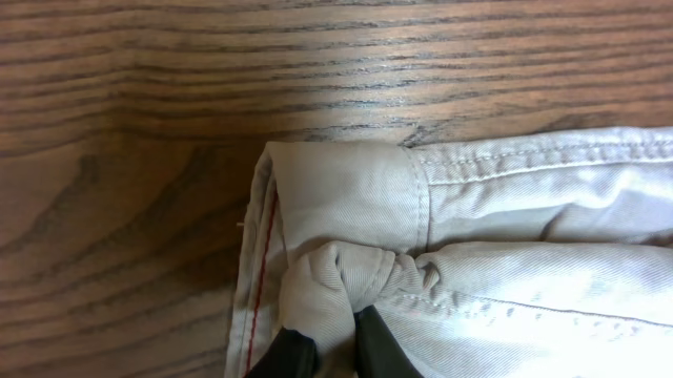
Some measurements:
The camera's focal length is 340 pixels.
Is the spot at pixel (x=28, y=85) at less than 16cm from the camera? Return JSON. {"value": true}
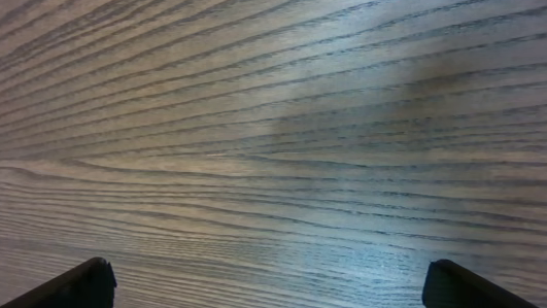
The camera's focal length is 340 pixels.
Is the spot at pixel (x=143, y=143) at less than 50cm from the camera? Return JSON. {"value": true}
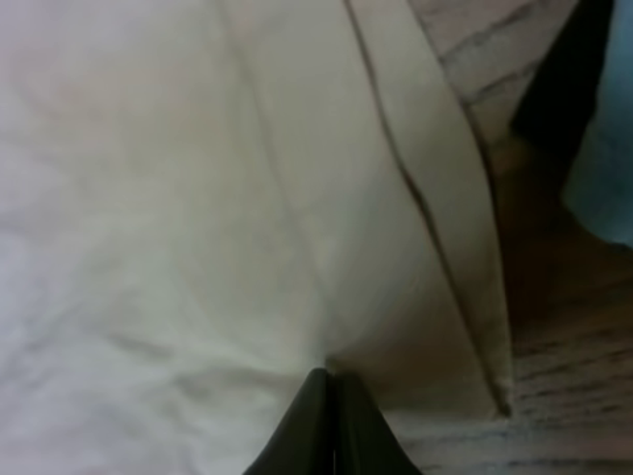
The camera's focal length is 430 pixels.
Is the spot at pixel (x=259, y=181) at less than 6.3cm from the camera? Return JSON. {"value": false}
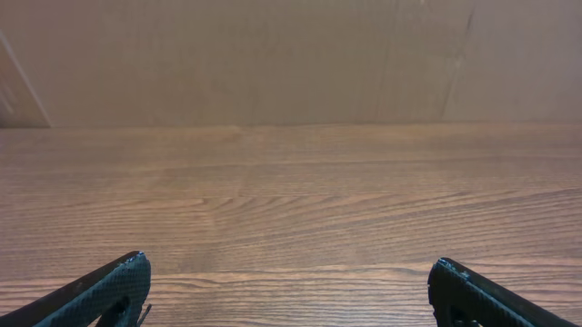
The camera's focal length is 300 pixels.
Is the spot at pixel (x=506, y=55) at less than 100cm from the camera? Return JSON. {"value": true}
